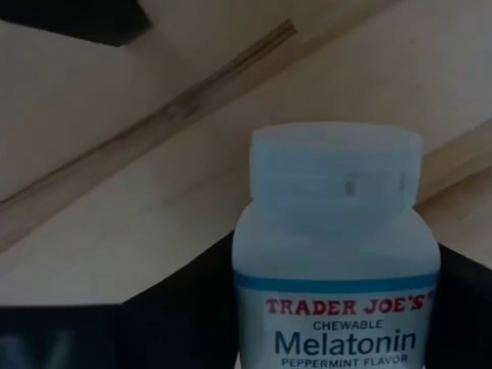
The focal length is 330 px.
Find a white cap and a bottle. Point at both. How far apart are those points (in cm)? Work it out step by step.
White cap: at (338, 163), depth ≈ 6.6 cm
Bottle: at (336, 251), depth ≈ 6.8 cm
Gap in the image plane ≈ 1.8 cm
Depth gap = 6.8 − 6.6 = 0.2 cm
Distance = √(gap in the image plane² + depth gap²) = √(1.8² + 0.2²) = 1.8 cm
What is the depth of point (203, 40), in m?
0.084
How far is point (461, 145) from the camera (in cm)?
9.1
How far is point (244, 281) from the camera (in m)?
0.071
